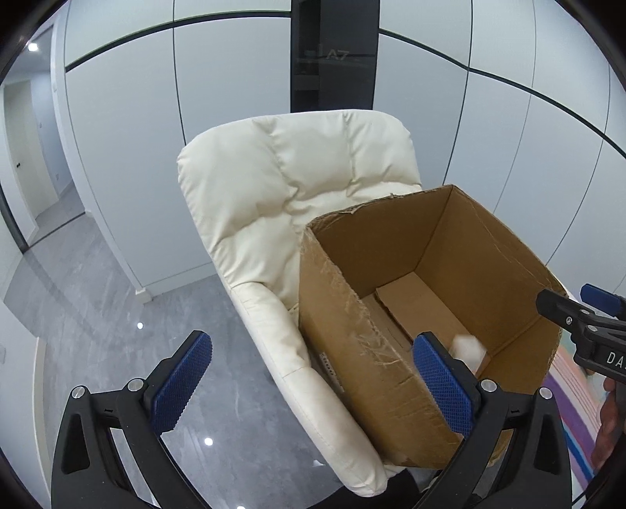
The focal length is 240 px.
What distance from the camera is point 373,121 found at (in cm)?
44.2

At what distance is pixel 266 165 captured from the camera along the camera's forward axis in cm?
36.1

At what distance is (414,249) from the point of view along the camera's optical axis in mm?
418

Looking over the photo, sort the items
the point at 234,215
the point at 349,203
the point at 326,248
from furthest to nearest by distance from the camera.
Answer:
1. the point at 349,203
2. the point at 234,215
3. the point at 326,248

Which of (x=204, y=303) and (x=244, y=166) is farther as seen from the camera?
(x=204, y=303)

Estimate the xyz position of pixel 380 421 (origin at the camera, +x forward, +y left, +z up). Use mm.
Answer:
(190, -68, -153)

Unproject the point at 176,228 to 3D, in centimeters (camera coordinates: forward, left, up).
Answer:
(80.5, 51.1, 13.4)

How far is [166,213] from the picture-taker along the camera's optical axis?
2.446 feet

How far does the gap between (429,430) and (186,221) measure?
0.925 metres

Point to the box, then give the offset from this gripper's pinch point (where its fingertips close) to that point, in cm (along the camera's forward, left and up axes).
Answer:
(430, 274), offset (32.5, -24.7, 1.4)

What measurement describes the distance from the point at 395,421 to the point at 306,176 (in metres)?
0.397

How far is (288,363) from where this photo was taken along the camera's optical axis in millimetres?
244

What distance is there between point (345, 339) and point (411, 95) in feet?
3.821

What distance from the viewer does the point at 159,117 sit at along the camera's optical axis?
0.523 m

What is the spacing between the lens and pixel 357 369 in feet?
0.669

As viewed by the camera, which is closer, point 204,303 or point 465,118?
point 204,303

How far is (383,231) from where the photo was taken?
32.3 cm

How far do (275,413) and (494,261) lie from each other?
711 millimetres
